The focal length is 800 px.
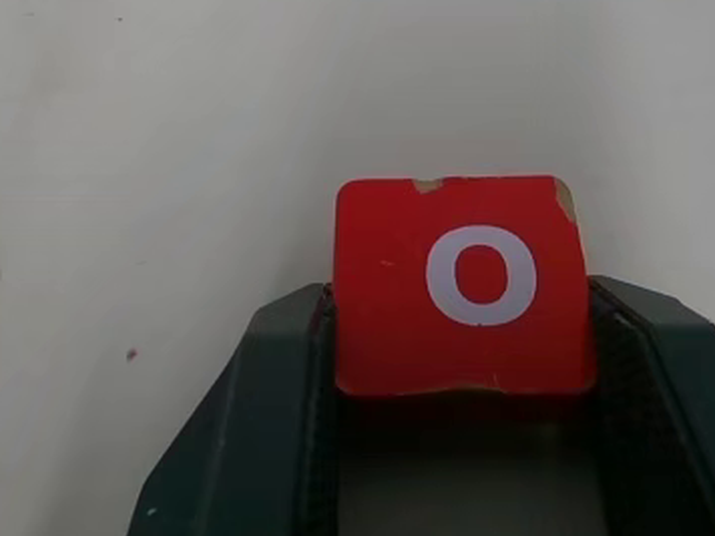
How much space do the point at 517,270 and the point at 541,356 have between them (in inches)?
0.41

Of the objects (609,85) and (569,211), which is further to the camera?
(609,85)

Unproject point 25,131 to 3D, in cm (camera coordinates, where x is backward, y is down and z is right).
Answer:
(-12.4, -2.2, -5.2)

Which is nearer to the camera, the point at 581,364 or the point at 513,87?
the point at 581,364

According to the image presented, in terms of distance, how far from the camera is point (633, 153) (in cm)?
11.7

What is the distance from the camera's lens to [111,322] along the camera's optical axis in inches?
4.25

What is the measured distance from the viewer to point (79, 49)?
0.13m

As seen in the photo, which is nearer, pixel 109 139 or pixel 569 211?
pixel 569 211

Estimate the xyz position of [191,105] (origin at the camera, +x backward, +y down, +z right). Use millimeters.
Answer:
(-125, -26, -26)

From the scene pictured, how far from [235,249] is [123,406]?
2.6cm

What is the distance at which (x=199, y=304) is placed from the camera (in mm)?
109

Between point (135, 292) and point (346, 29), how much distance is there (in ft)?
0.19

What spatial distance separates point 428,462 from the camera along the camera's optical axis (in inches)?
3.73

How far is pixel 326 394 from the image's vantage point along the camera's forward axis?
0.260 feet

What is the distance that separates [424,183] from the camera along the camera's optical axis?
3.84 inches

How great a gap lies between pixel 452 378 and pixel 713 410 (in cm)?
2.7

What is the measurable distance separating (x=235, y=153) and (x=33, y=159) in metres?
0.03

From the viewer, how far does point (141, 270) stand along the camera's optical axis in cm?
11.1

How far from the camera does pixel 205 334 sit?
107 mm

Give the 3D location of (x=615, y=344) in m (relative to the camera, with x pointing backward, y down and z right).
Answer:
(-0.082, 0.008, 0.027)
